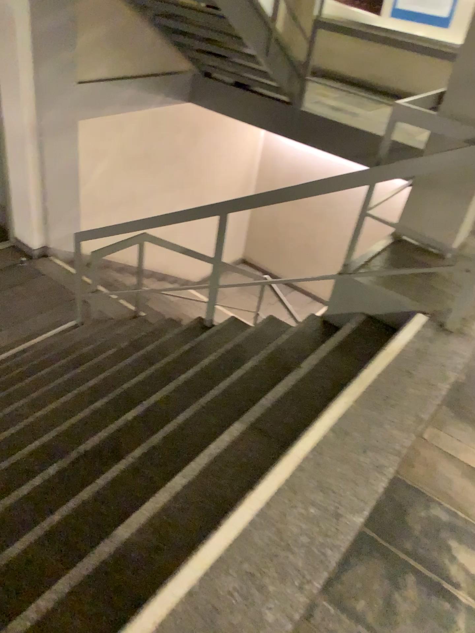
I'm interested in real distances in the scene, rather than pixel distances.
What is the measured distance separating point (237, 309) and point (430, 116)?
72.7 inches

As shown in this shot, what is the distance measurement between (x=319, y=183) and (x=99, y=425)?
1715mm

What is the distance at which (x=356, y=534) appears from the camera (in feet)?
5.23

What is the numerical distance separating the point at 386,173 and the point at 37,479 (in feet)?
6.85

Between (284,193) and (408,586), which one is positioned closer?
(408,586)

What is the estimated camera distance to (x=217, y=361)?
2.95 meters

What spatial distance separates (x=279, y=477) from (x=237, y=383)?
85 centimetres

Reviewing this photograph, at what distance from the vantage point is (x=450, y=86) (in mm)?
2936

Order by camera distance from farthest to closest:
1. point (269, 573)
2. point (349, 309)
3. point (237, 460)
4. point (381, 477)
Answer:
point (349, 309), point (237, 460), point (381, 477), point (269, 573)

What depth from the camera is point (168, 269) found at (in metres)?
4.98

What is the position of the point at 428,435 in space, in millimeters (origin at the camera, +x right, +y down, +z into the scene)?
(729, 478, 1990)

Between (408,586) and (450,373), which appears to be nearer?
(408,586)

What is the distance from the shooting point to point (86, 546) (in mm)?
1742

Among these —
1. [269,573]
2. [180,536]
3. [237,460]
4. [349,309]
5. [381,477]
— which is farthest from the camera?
[349,309]

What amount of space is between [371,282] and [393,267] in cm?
23

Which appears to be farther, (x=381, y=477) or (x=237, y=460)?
(x=237, y=460)

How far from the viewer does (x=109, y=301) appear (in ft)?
15.6

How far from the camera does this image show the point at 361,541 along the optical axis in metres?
1.58

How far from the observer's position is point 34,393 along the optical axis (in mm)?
3250

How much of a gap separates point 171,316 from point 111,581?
2.70m

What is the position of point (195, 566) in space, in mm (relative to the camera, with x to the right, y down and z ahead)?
(-113, 704, 1434)

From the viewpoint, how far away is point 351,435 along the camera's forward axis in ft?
6.37

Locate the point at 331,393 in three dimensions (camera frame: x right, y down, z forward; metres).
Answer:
(0.41, 0.36, 2.28)
